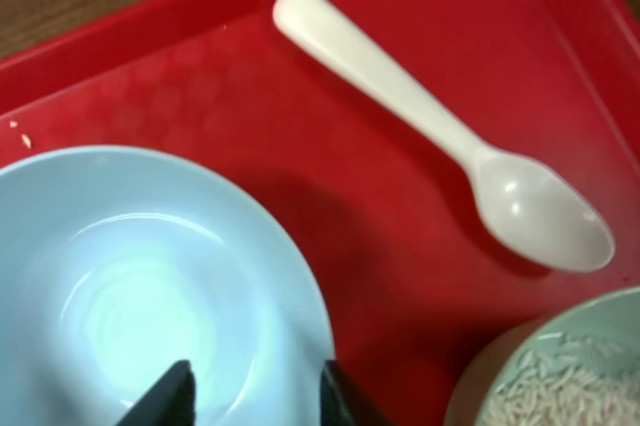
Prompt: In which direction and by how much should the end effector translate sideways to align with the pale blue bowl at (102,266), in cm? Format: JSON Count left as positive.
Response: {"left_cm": 5.3}

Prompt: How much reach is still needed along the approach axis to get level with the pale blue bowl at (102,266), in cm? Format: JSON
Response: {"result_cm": 5.2}

